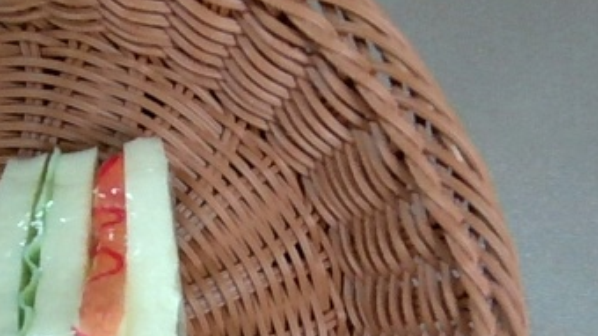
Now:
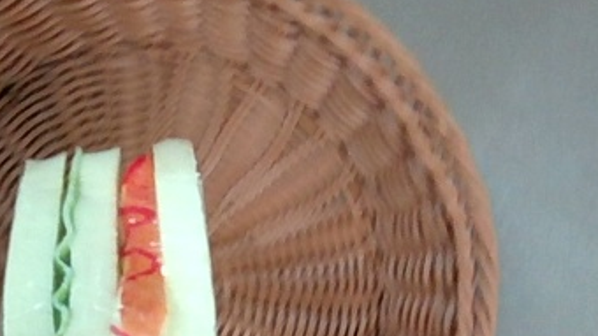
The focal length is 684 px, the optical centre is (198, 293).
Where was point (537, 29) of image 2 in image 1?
[557, 29]
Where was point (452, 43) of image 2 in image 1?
[447, 43]
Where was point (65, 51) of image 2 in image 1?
out of view
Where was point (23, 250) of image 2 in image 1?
moved
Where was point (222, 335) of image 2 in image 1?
out of view
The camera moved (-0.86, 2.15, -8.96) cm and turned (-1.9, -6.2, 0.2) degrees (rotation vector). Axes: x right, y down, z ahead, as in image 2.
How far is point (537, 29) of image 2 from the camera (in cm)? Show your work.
Match in image 1: (557, 29)
Lens distortion: small
Without the rotation = (557, 29) rotated by (1.9, 6.2, -0.2) degrees = (663, -18)
Disparity in x = 663 - 537 = 126 px
Pixels from centre = 663 - 198 = 465 px
Depth = (focal length · move right - pixels from centre · move ahead) / disparity = (684 · (-0.86) - 465 · (-8.96)) / 126 = (-588.24 - (-4166.4)) / 126 = 3578.16 / 126 = 28.4 cm
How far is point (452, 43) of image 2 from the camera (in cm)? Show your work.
Match in image 1: (447, 43)
Lens distortion: small
Without the rotation = (447, 43) rotated by (1.9, 6.2, -0.2) degrees = (538, 3)
Disparity in x = 538 - 452 = 86 px
Pixels from centre = 538 - 198 = 340 px
Depth = (focal length · move right - pixels from centre · move ahead) / disparity = (684 · (-0.86) - 340 · (-8.96)) / 86 = (-588.24 - (-3046.4)) / 86 = 2458.16 / 86 = 28.6 cm
